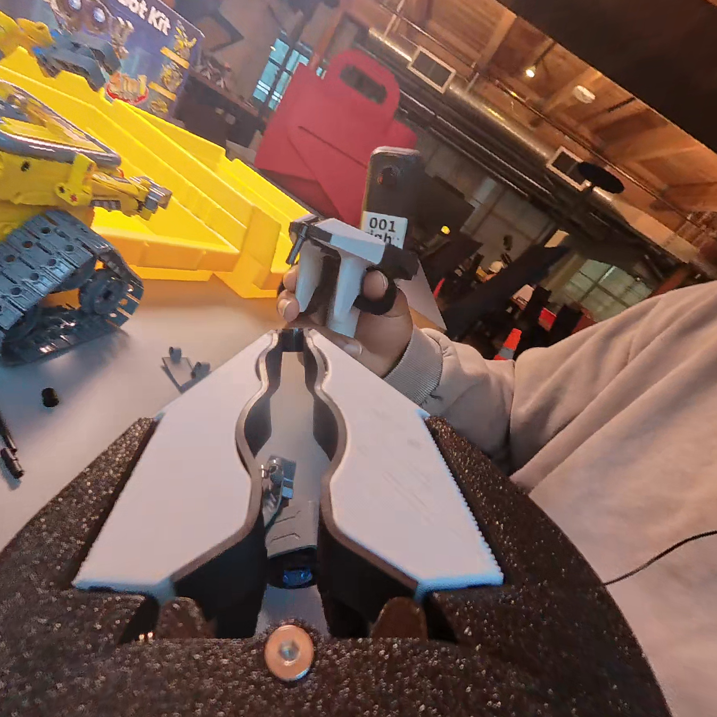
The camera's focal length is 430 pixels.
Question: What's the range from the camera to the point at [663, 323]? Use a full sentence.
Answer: In camera coordinates, the point at [663, 323] has a depth of 15.3 inches.

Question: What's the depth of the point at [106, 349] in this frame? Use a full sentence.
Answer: In this image, the depth of the point at [106, 349] is roughly 11.2 inches.

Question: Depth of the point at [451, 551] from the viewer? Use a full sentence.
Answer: From the viewpoint of this photo, the point at [451, 551] is 2.7 inches away.

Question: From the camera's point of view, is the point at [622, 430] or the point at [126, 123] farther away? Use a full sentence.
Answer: For the point at [126, 123] versus the point at [622, 430], the deeper object is the point at [126, 123].

